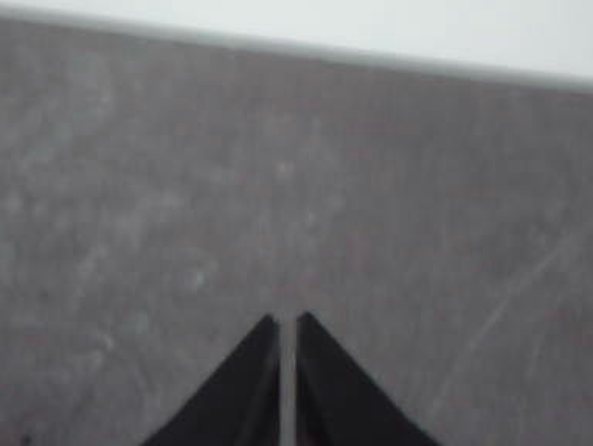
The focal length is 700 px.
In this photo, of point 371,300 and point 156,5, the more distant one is point 156,5.
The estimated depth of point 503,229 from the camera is 44 cm.
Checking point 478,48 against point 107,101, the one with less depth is point 107,101.
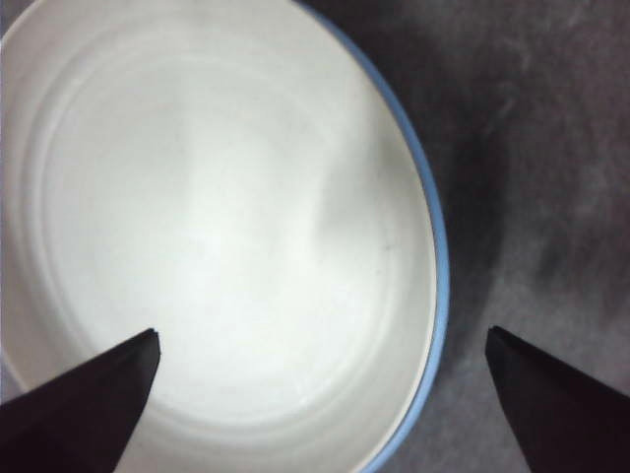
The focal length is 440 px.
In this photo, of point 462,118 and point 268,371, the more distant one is point 268,371.
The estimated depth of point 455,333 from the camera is 16 cm.
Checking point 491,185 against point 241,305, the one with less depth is point 491,185.
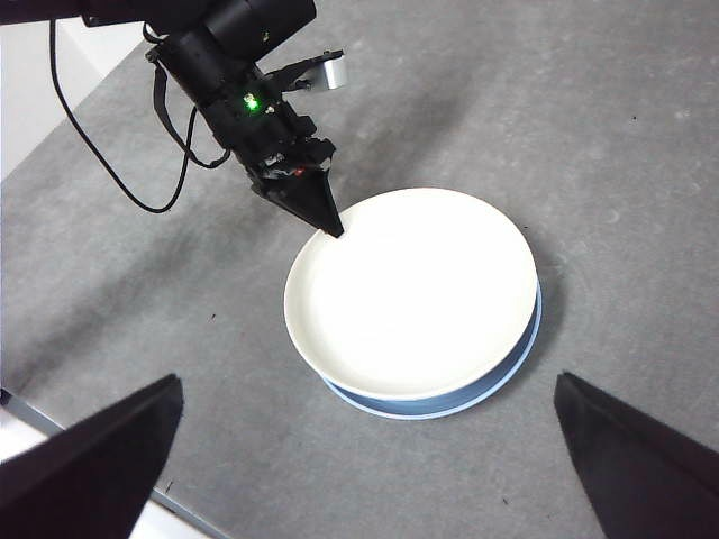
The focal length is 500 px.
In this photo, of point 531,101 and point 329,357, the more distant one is point 531,101.
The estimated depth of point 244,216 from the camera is 57 cm.
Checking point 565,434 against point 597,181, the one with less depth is point 565,434.
